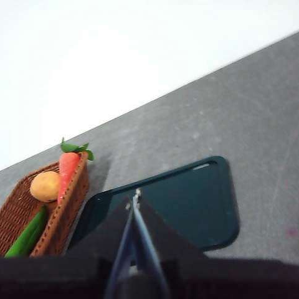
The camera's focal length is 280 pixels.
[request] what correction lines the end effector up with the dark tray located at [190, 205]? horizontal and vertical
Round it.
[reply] Right by 3 inches / down by 5 inches.
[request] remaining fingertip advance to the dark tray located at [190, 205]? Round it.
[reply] 8 inches.
